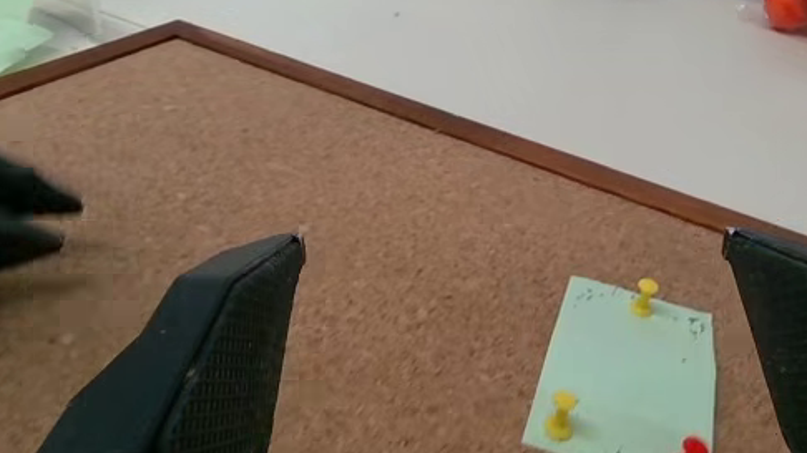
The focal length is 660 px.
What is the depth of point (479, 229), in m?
0.257
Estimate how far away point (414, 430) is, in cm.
17.8
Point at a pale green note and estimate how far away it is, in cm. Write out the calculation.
Pixel: (625, 377)
Opposite edges: (546, 352), (714, 402)
Size in the image = sqrt((714 - 546)^2 + (402 - 352)^2) = 175 px
True size: about 5.2 cm
Distance from the camera = focal length * true size / size in the image = 660 * 5.2 / 175 = 19.6 cm
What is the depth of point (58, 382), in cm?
18.1
